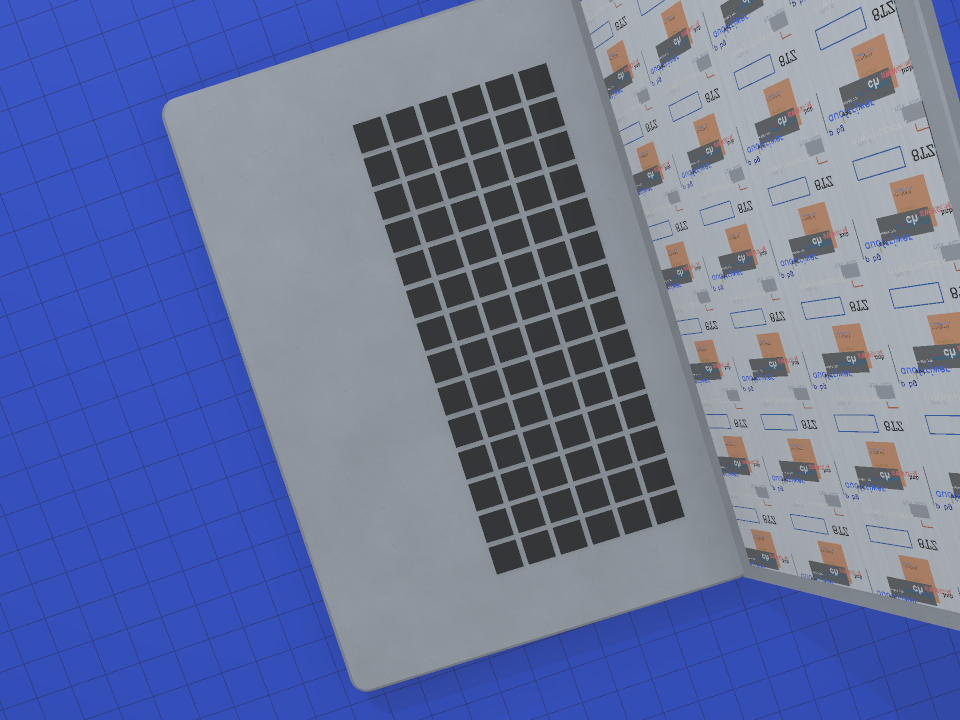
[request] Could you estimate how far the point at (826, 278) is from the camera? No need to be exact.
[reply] 44 centimetres
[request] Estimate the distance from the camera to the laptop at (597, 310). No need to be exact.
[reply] 56 centimetres
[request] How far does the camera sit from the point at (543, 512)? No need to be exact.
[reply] 57 centimetres
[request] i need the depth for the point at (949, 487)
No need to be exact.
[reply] 42 centimetres
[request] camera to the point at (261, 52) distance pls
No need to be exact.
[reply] 57 centimetres
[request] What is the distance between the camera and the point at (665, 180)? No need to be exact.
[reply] 52 centimetres
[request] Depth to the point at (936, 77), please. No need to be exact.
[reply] 36 centimetres
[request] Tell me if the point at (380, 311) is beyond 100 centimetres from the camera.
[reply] no
